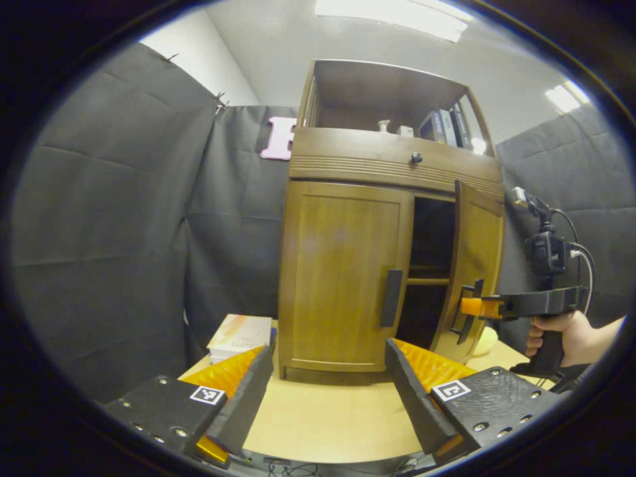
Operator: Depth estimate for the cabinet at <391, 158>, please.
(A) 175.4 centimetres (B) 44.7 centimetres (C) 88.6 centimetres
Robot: B
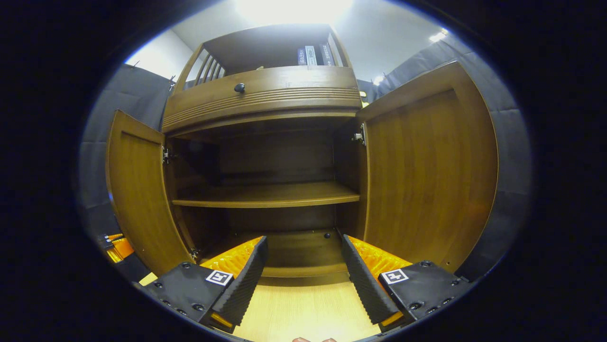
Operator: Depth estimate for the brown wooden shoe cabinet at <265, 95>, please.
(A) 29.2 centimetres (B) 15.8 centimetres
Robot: A
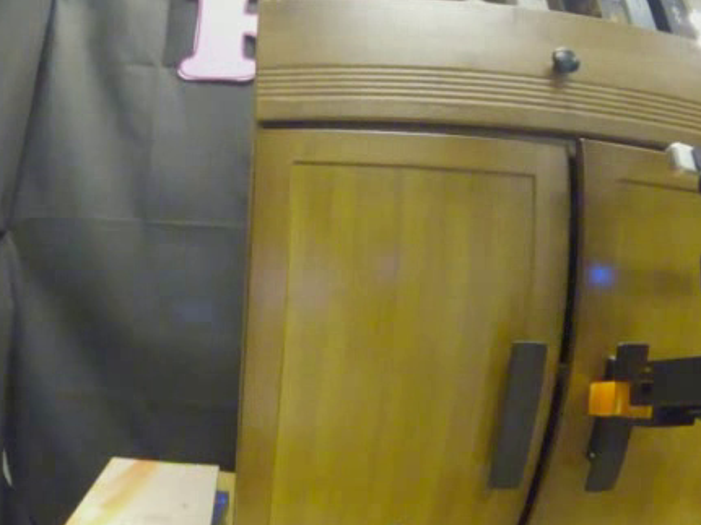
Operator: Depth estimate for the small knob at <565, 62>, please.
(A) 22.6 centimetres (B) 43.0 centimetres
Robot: B
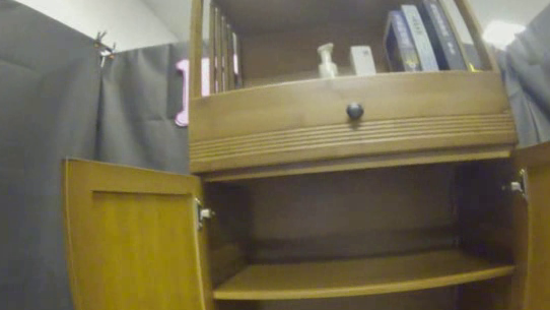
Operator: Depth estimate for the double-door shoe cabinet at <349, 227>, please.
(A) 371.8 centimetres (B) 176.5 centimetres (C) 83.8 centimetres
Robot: C
